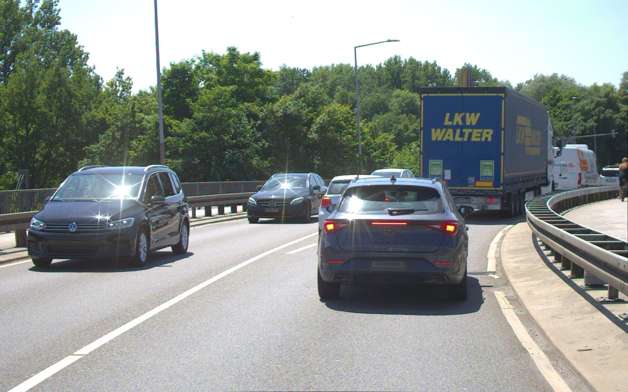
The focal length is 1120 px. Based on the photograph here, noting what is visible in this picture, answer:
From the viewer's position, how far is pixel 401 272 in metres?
11.9

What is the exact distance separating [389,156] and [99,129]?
19.3 metres

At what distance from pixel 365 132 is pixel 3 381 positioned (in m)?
58.8

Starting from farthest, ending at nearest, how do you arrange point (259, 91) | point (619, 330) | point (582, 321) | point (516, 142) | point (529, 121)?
point (259, 91)
point (529, 121)
point (516, 142)
point (582, 321)
point (619, 330)

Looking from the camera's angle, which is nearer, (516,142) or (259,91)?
(516,142)

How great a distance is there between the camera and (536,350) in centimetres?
947

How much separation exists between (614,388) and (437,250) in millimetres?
4377

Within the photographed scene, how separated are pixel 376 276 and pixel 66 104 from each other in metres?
64.5

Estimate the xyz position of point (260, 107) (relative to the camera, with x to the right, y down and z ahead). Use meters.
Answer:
(-2.77, -4.54, 60.70)

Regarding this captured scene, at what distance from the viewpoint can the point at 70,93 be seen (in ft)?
236

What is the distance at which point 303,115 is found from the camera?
203 ft

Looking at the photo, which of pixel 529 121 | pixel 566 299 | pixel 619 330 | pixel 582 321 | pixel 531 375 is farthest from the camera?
pixel 529 121

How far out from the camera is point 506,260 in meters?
18.8

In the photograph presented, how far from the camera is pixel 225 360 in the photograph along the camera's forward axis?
923cm

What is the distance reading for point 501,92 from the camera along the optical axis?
33.0 meters

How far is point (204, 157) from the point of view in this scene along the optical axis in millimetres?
59257

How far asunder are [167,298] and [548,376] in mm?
6327

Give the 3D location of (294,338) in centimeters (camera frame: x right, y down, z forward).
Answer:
(-16, 135, 1032)

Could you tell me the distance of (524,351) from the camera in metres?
9.44

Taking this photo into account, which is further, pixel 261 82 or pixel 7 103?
pixel 7 103

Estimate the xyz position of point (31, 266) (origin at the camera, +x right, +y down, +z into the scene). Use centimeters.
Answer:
(-457, 121, 1831)

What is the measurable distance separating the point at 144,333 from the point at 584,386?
4438mm

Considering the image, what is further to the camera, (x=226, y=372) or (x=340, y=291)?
(x=340, y=291)
